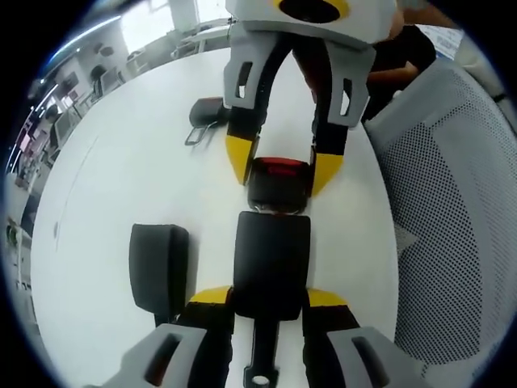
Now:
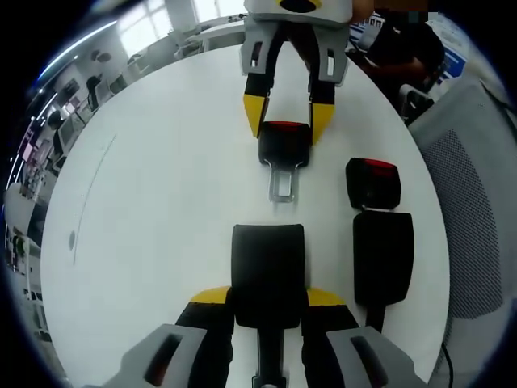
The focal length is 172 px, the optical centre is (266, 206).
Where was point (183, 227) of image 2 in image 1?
[122, 218]
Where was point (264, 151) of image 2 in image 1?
moved
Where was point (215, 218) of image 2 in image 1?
[141, 212]
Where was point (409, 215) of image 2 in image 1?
[302, 220]
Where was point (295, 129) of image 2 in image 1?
moved
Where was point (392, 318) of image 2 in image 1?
[290, 336]
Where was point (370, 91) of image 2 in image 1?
hidden
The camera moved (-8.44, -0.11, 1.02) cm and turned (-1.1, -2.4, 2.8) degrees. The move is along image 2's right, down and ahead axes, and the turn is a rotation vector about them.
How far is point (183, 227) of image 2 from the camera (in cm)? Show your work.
In image 1: (122, 218)
Lens distortion: too large to triangulate
Depth by eye ≈ 14.5 cm
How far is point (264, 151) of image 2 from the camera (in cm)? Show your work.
In image 1: it moved, so can't triangulate
Depth by eye ≈ 15.1 cm
